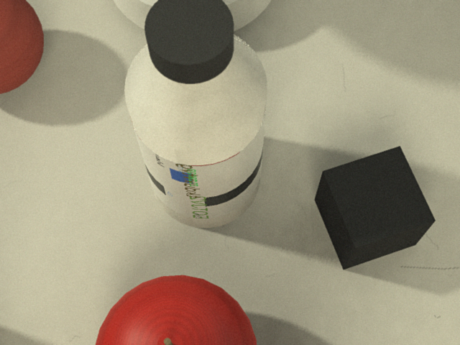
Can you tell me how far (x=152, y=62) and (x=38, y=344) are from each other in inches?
6.26

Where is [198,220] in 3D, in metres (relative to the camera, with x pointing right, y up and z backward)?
(-0.015, -0.023, -0.344)

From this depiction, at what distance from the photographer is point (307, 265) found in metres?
0.35

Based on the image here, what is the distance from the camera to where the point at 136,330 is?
275 millimetres

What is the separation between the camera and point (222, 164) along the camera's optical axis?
28.4cm

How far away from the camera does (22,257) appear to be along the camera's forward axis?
35.0 centimetres

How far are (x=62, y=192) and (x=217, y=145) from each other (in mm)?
126

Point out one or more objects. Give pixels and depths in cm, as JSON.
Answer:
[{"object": "bottle", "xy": [198, 111], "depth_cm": 25.6}]

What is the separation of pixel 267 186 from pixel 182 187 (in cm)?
7.0

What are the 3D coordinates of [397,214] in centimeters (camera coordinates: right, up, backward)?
(7.4, -1.9, -31.6)

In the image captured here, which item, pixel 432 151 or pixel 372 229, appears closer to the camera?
pixel 372 229

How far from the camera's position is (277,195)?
0.36 m

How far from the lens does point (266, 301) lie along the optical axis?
1.117 feet

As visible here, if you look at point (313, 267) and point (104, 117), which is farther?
point (104, 117)

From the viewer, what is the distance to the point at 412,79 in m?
0.39

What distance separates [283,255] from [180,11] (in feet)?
0.49

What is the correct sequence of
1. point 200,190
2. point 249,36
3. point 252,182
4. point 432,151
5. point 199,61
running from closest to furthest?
point 199,61
point 200,190
point 252,182
point 432,151
point 249,36

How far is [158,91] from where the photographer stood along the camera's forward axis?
25.6 centimetres
